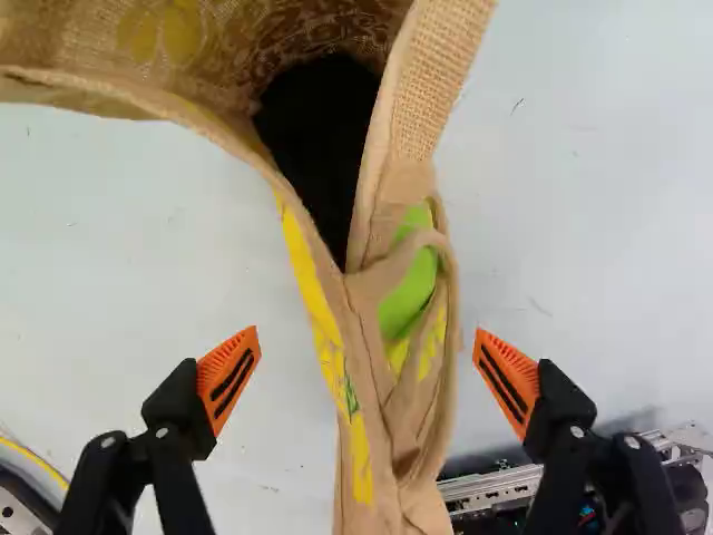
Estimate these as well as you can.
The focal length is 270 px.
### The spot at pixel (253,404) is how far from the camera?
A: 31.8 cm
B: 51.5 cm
B

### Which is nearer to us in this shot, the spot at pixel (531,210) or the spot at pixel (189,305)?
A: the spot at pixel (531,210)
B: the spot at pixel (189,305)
A

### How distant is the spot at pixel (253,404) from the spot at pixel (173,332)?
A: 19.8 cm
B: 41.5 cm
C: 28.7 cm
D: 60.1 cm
A

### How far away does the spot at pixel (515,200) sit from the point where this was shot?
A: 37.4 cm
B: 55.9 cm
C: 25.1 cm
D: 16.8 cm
A

